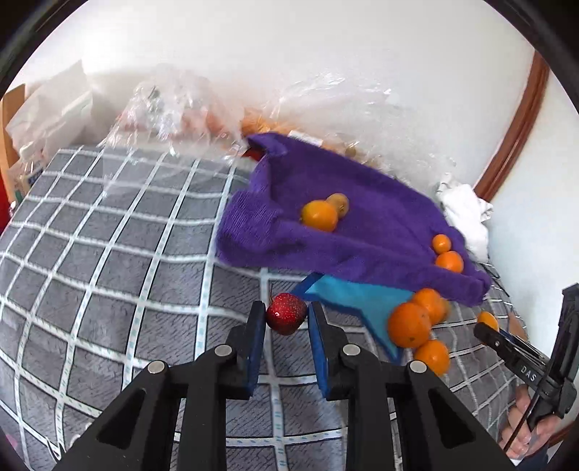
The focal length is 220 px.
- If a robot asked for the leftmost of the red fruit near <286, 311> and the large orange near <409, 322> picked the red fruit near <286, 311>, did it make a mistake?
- no
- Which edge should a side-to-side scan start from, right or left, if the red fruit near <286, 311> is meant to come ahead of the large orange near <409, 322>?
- left
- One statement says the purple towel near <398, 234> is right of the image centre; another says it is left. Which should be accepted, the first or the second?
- the first
